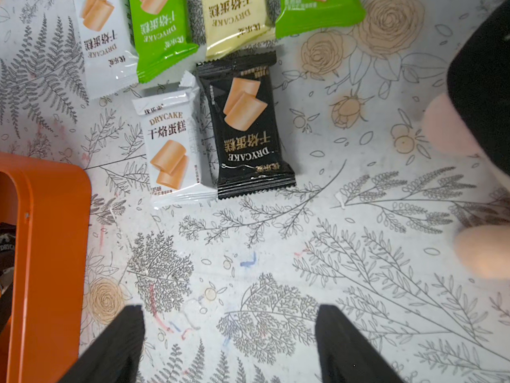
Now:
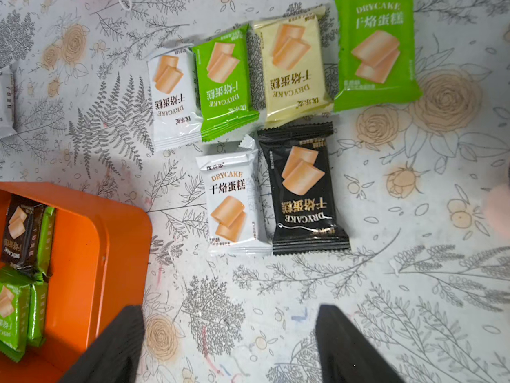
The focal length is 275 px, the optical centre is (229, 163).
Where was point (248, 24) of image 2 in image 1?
out of view
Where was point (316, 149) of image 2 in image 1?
[258, 79]
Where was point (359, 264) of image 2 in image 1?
[306, 201]
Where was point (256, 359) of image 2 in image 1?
[206, 311]
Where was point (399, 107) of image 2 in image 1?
[344, 31]
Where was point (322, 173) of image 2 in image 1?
[264, 105]
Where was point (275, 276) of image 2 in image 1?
[223, 223]
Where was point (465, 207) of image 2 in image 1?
[408, 131]
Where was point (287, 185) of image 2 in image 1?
[229, 121]
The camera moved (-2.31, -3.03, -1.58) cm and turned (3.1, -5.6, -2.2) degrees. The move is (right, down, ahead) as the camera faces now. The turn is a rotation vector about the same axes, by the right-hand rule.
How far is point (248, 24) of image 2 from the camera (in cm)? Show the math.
Match in image 1: out of view, so can't triangulate
Depth by eye ≈ 23.4 cm
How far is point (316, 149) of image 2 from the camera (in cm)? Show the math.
Match in image 1: (258, 79)
Lens distortion: small, but non-square pixels can throw off triangulation
Depth by eye ≈ 19.0 cm
